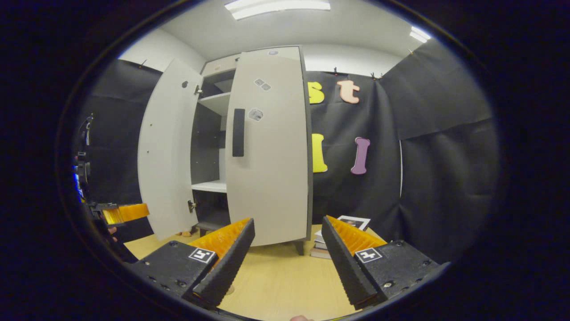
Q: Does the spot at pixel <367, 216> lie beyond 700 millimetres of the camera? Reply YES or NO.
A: YES
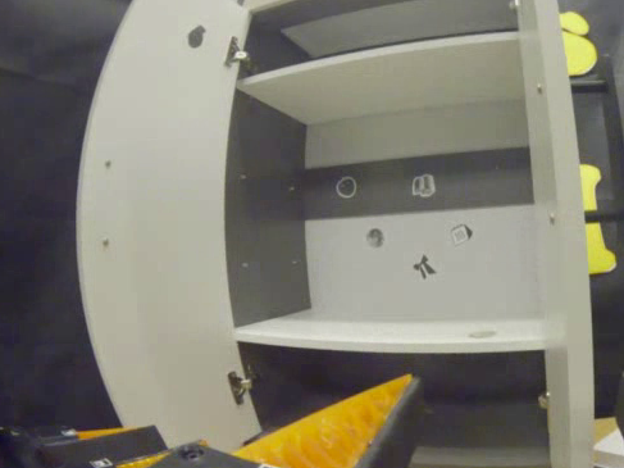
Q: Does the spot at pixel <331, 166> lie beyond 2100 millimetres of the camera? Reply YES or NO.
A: NO
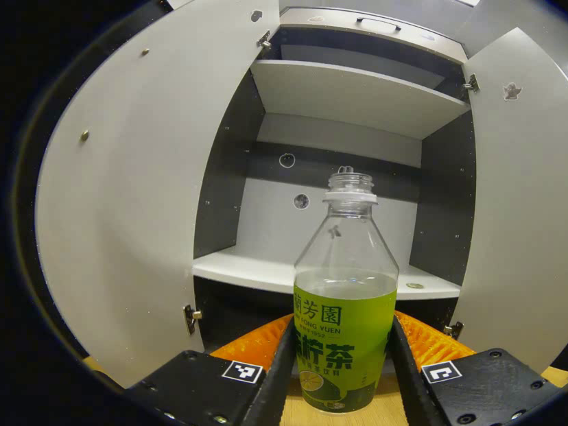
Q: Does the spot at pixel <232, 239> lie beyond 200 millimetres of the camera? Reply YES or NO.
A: YES
